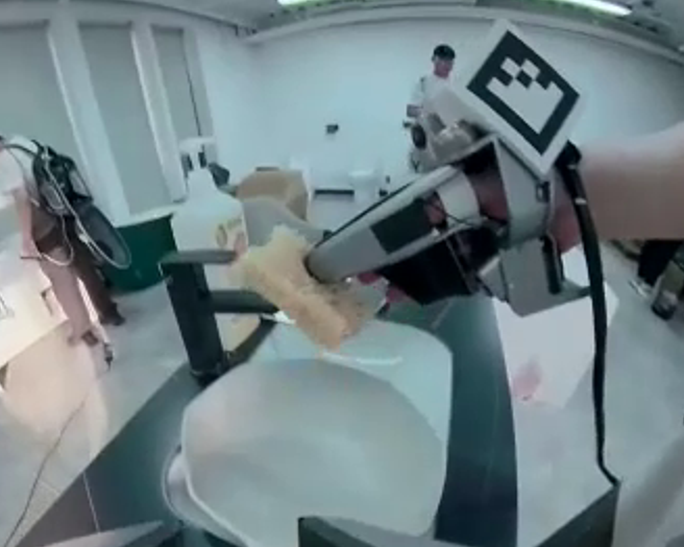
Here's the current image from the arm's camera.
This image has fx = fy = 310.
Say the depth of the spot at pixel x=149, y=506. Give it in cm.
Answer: 22.0
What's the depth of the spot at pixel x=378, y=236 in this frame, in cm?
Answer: 19.6
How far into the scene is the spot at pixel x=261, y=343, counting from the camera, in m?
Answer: 0.502
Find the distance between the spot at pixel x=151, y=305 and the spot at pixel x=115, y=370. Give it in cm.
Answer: 78.8
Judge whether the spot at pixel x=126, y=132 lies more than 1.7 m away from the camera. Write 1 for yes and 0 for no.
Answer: 1
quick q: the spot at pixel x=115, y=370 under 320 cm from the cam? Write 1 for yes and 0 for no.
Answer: 1
